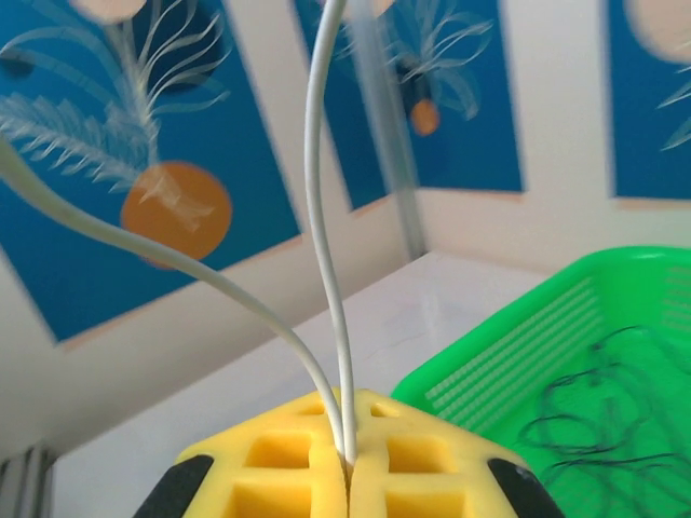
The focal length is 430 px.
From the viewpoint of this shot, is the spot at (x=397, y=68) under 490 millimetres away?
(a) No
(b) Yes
a
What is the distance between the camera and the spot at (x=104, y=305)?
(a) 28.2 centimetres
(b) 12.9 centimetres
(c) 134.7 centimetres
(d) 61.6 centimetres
d
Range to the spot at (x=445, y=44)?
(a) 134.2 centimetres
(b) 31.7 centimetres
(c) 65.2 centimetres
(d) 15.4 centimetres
c
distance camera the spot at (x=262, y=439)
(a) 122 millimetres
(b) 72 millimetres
b
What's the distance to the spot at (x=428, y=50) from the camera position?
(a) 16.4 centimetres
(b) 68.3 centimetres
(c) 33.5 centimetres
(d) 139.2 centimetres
b
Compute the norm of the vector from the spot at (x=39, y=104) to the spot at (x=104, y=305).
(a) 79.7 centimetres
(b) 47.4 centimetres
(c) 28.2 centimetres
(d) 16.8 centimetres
c
